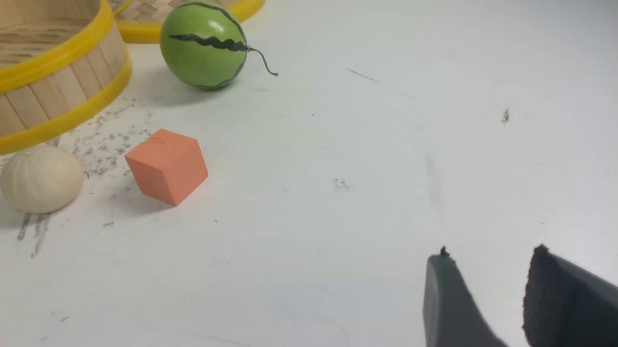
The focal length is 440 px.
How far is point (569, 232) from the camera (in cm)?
26.8
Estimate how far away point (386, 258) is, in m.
0.27
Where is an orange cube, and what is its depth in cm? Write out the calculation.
Position in the image: (166, 158)
Edges: (140, 188), (198, 145)
Size in pixels = √((198 - 140)² + (188 - 145)²) = 72 px
Actual size ≈ 5.3 cm
Depth = focal length × actual size / size in pixels = 440 × 5.3 / 72 = 32.4 cm
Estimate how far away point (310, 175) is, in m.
0.32
